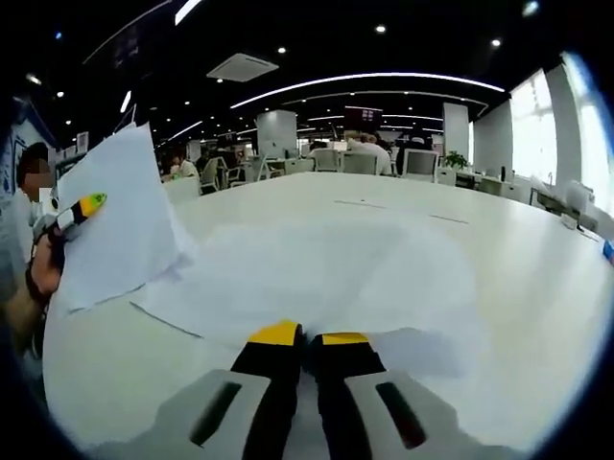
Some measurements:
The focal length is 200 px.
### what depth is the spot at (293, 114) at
474 cm

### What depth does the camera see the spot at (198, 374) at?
8 cm

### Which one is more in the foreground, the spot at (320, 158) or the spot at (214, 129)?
the spot at (320, 158)

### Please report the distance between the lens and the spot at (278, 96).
433 cm

